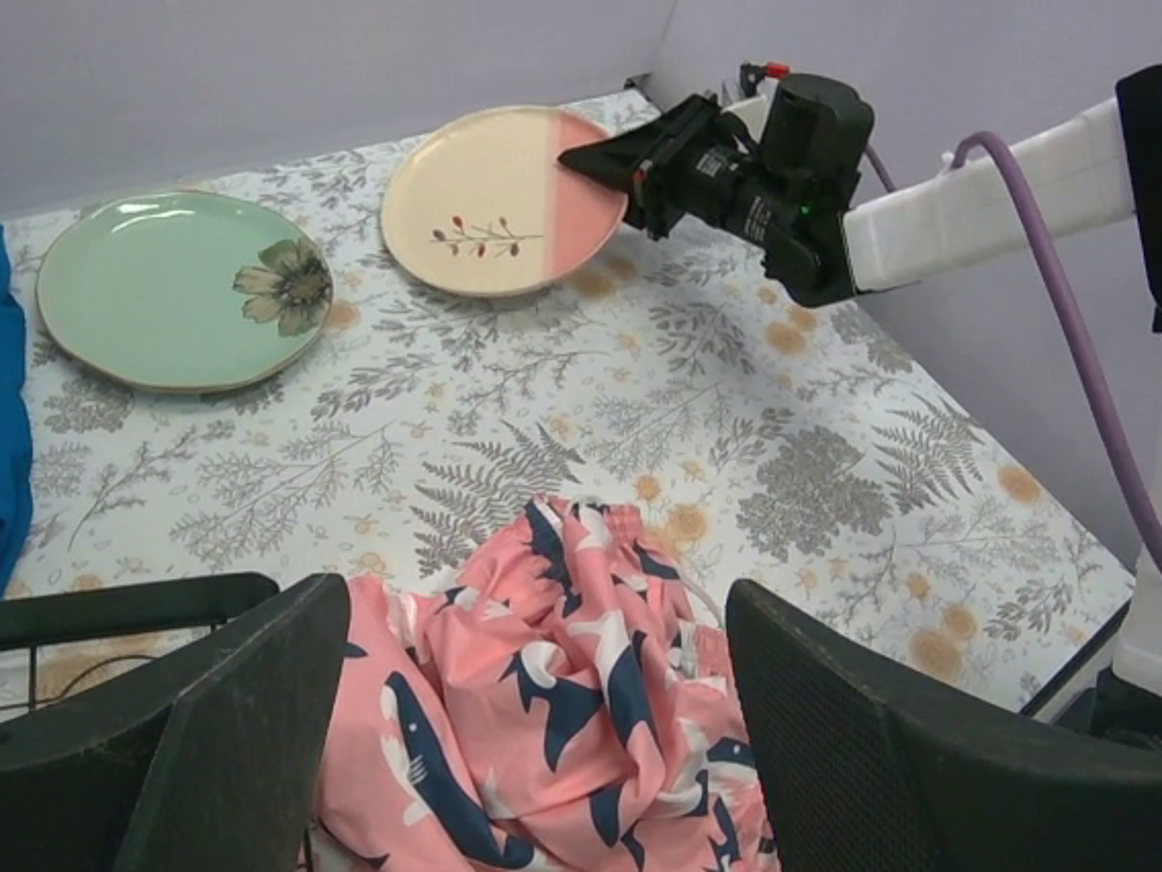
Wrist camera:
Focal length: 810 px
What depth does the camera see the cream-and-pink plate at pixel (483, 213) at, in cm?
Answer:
about 68.4 cm
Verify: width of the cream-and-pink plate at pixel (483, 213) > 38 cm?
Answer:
no
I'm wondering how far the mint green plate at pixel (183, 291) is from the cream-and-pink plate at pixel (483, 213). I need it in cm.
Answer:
about 25.3 cm
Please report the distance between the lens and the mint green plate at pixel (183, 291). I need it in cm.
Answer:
about 58.5 cm
